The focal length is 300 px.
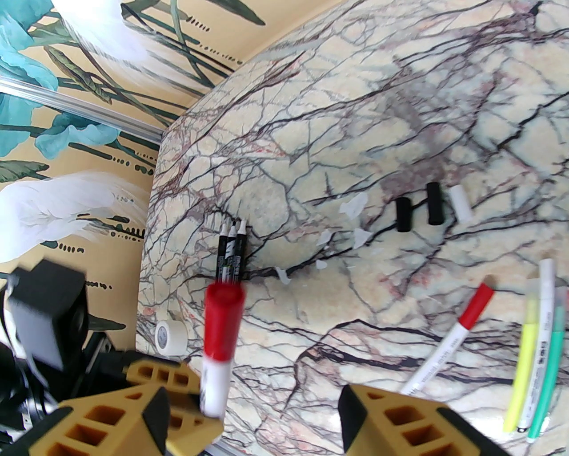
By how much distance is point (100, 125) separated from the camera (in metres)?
0.76

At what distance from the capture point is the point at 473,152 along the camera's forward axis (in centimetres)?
21.2

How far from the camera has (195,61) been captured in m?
0.59

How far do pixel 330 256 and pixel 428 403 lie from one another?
25.9 centimetres

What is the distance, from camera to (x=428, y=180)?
247 mm

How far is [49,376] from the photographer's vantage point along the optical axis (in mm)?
127

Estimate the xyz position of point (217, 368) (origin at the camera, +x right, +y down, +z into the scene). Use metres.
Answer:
(-0.018, 0.063, 0.127)

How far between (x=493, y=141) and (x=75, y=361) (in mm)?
357

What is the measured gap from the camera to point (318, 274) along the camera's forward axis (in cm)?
32.6

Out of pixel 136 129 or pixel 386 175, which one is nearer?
pixel 386 175

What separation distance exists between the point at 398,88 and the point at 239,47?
39.6cm

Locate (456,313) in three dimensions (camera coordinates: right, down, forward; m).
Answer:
(0.170, 0.070, 0.202)

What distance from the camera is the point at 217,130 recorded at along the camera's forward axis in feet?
1.88

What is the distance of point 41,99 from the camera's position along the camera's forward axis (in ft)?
2.01

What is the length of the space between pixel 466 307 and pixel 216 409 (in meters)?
0.20

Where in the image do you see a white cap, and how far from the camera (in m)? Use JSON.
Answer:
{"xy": [460, 203], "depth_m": 0.208}

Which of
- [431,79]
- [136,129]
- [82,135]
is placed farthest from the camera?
[136,129]

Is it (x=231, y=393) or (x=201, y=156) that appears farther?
(x=201, y=156)
